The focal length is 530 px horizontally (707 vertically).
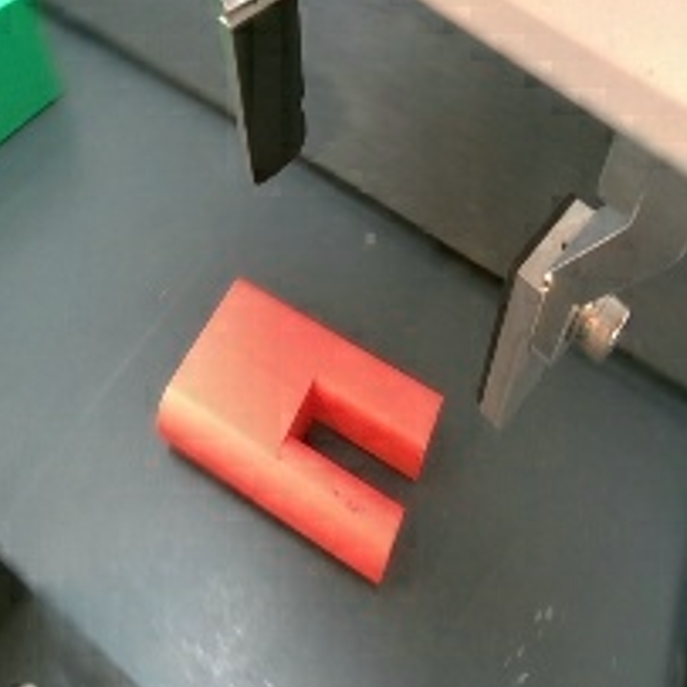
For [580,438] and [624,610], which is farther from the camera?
[580,438]

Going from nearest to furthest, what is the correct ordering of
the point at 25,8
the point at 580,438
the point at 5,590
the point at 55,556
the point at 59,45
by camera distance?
1. the point at 5,590
2. the point at 55,556
3. the point at 580,438
4. the point at 25,8
5. the point at 59,45

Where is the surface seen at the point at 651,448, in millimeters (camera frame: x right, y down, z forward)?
(142, 36, 238)

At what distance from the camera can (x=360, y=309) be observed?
26.6 cm

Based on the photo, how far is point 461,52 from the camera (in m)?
0.268

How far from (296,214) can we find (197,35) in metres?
0.112

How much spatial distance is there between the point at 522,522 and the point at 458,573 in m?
0.034

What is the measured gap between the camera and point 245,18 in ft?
0.457

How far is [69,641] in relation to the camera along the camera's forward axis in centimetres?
18.2

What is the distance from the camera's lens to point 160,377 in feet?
0.793

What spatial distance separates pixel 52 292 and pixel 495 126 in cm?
22.8

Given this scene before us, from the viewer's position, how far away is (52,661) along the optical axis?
17.8 centimetres

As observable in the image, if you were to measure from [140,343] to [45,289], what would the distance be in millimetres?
56

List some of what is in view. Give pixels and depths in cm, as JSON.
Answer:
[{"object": "block", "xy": [296, 428], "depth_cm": 21.1}]

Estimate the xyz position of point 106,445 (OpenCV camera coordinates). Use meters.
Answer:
(-0.101, 0.032, 0.225)

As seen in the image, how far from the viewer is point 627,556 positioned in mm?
214

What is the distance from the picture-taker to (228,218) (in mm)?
290

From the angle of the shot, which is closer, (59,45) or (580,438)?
(580,438)
